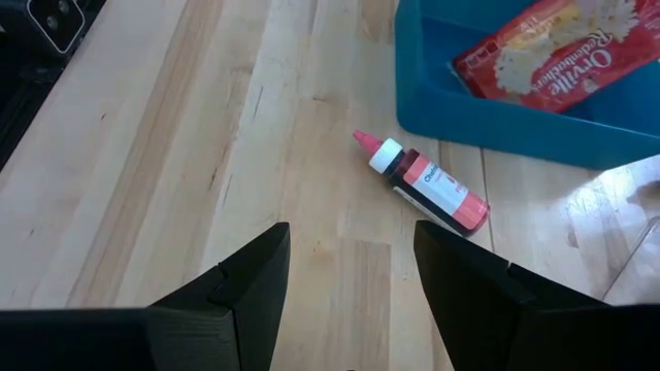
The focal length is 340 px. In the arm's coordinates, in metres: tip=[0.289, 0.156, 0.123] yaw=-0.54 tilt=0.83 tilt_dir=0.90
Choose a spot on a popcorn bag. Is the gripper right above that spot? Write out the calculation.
Popcorn bag: pixel (575, 42)
Spot straight below the gripper: (316, 298)
Error right in the picture ≈ 0.218 m
Error up in the picture ≈ 0.212 m
Picture right, in the arm's axes = (cos(yaw), sin(yaw)) = (cos(-0.54), sin(-0.54)) = (0.858, -0.514)
Picture up, in the arm's axes = (-sin(yaw), cos(yaw)) = (0.514, 0.858)
Move = error right * picture right + error up * picture up = 0.218 * (0.858, -0.514) + 0.212 * (0.514, 0.858) = (0.296, 0.070) m
Target = tip + move = (0.289, 0.156) + (0.296, 0.070) = (0.585, 0.226) m
Length of the move = sqrt(0.296^2 + 0.070^2) = 0.304 m
Lined up (within 0.02 m)? 0.304 >= 0.02, so no
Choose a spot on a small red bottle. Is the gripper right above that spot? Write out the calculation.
Small red bottle: pixel (455, 207)
Spot straight below the gripper: (316, 298)
Error right in the picture ≈ 0.097 m
Error up in the picture ≈ 0.063 m
Picture right, in the arm's axes = (cos(yaw), sin(yaw)) = (cos(-0.54), sin(-0.54)) = (0.858, -0.514)
Picture up, in the arm's axes = (-sin(yaw), cos(yaw)) = (0.514, 0.858)
Move = error right * picture right + error up * picture up = 0.097 * (0.858, -0.514) + 0.063 * (0.514, 0.858) = (0.116, 0.004) m
Target = tip + move = (0.289, 0.156) + (0.116, 0.004) = (0.405, 0.160) m
Length of the move = sqrt(0.116^2 + 0.004^2) = 0.116 m
Lined up (within 0.02 m)? 0.116 >= 0.02, so no
